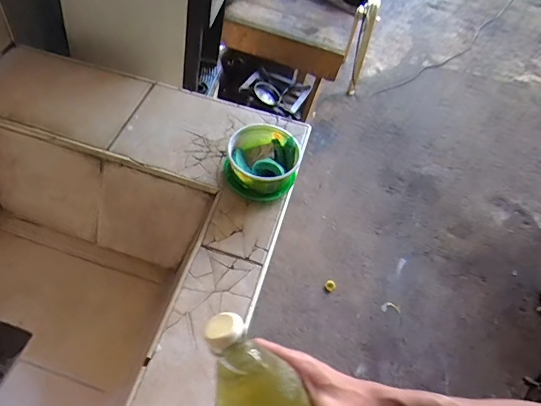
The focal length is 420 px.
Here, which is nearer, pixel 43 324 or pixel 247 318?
pixel 247 318

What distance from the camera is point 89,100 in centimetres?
74.2

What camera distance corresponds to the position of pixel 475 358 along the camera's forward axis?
1609mm

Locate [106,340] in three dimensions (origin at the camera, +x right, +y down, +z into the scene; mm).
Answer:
(-272, 226, 677)

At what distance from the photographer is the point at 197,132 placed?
0.73 m

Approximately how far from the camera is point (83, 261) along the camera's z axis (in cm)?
74.4

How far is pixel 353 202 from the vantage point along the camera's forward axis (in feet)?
6.46

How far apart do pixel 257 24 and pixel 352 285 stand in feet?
3.31

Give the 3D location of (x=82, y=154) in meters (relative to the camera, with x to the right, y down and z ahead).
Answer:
(-0.318, -0.082, 0.685)

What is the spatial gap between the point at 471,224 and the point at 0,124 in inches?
76.03

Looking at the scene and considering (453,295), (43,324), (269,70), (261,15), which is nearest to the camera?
(43,324)

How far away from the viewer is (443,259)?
1.85 meters

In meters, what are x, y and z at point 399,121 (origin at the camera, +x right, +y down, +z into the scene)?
(0.721, -0.464, 2.448)

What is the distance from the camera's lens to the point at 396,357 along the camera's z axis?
5.000ft

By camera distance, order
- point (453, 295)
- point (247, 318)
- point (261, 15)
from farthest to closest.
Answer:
point (453, 295) > point (261, 15) > point (247, 318)

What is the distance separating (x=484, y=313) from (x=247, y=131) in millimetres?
1454

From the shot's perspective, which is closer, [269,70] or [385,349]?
[385,349]

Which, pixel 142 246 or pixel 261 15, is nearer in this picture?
pixel 142 246

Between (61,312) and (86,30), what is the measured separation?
22.81 inches

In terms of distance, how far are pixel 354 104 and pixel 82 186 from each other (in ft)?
6.42

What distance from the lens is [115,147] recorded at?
689mm

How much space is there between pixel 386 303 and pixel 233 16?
116.4 cm

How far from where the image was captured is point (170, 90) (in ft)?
2.60
